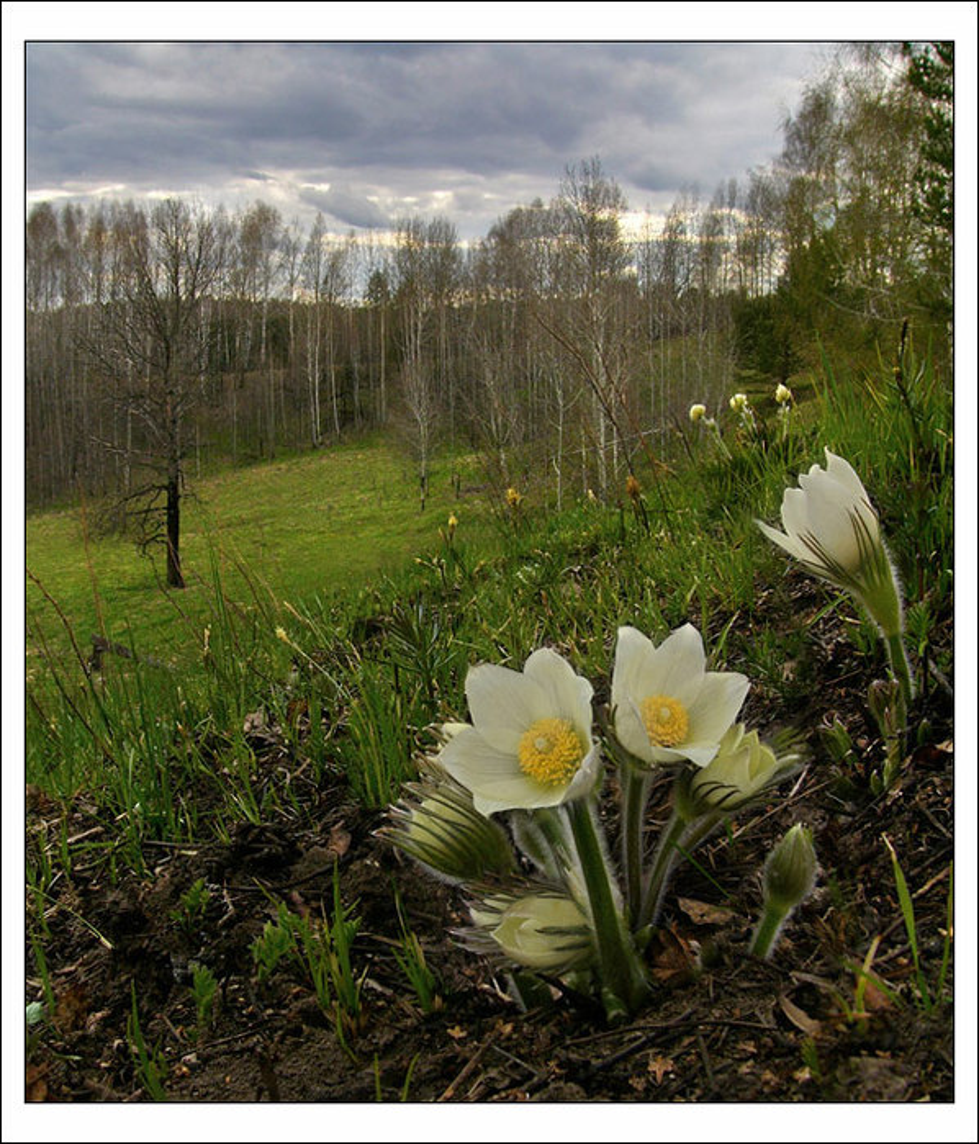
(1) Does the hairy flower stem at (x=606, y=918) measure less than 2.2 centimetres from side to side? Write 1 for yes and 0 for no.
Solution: 1
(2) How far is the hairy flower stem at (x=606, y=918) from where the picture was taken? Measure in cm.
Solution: 40.0 centimetres.
